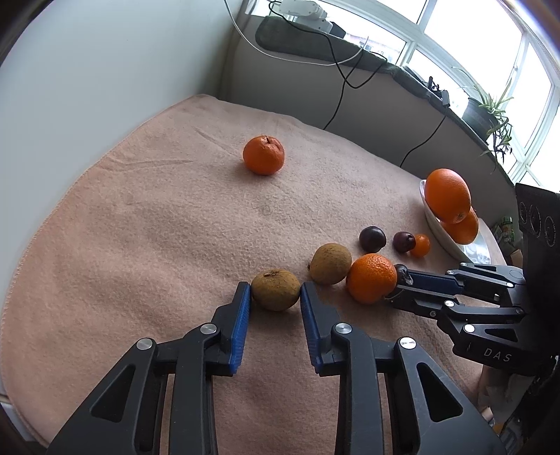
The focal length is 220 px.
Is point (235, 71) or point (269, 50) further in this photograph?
point (235, 71)

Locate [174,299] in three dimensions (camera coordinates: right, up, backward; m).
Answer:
(-0.057, -0.037, -0.106)

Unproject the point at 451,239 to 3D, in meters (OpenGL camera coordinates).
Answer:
(0.211, -0.009, -0.195)

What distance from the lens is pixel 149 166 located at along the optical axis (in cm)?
16.8

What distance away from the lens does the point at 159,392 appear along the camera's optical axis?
0.054m

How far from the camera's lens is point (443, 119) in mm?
380

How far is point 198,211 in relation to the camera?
0.502ft

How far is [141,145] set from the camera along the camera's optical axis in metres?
0.180

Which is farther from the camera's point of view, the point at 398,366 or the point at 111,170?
the point at 111,170

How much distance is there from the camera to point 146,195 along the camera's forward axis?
5.78 inches

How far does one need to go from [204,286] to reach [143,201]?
8.6cm

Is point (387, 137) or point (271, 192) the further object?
point (387, 137)

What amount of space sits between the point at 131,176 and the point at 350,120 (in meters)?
0.468

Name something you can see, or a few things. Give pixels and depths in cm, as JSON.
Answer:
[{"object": "pink blanket", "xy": [139, 245], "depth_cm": 12.0}, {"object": "brown round fruit", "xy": [276, 289], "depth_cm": 11.2}]

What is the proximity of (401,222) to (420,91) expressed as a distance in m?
0.400

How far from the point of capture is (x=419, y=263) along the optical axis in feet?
0.642

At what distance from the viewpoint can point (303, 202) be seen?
0.644 feet

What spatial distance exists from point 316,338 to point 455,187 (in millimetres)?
244
